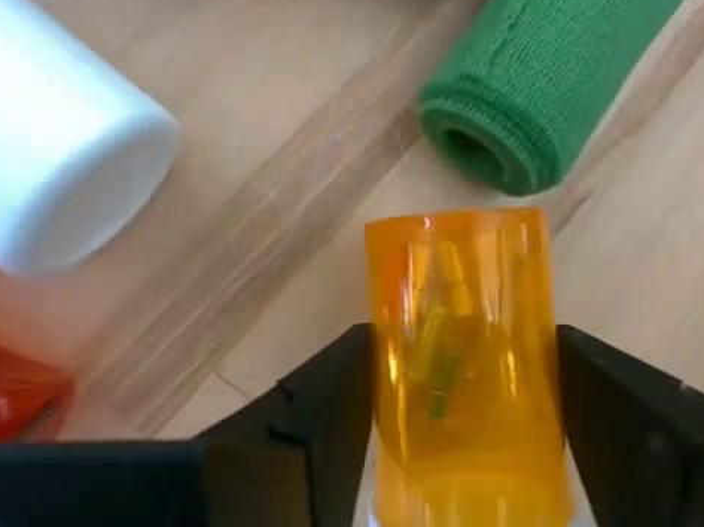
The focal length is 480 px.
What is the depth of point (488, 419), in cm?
9.2
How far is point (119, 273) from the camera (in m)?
0.121
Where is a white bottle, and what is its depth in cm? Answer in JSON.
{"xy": [57, 140], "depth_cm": 8.7}
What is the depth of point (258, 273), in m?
0.128
